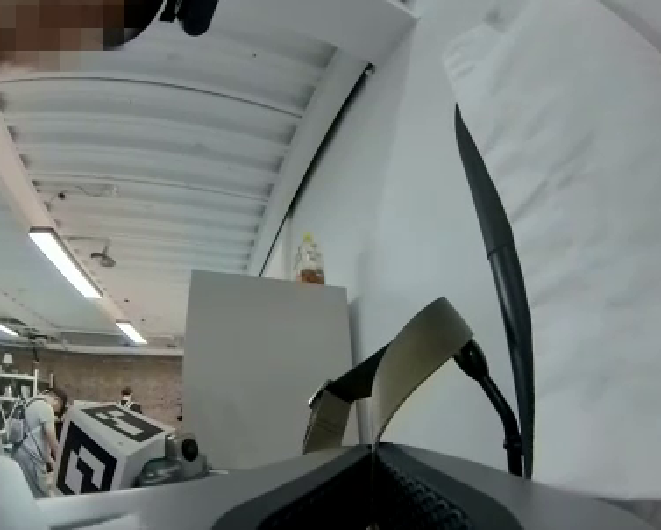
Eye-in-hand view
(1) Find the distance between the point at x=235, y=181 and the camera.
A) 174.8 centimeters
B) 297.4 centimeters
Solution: A
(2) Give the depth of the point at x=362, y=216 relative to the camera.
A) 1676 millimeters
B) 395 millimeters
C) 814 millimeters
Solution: C
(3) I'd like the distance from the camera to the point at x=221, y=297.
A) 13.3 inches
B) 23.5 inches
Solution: B
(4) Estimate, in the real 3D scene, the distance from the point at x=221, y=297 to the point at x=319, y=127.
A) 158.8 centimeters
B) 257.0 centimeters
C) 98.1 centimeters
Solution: C
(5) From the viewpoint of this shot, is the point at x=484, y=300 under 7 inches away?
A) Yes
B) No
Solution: B
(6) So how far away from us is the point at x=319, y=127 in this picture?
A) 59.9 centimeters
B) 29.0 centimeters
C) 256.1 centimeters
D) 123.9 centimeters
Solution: D
